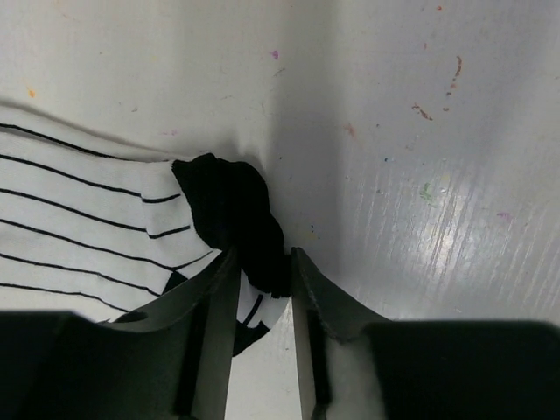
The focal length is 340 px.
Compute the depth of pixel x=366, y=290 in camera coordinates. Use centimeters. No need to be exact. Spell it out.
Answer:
Fifteen centimetres
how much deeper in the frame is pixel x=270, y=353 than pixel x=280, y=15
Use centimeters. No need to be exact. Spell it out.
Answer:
Four centimetres
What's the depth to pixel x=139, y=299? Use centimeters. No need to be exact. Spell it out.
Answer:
Seventeen centimetres
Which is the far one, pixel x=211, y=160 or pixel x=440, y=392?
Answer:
Pixel x=211, y=160
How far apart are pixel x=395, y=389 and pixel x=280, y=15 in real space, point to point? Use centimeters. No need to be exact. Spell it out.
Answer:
Fourteen centimetres
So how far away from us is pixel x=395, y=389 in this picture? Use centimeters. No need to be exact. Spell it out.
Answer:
Three centimetres
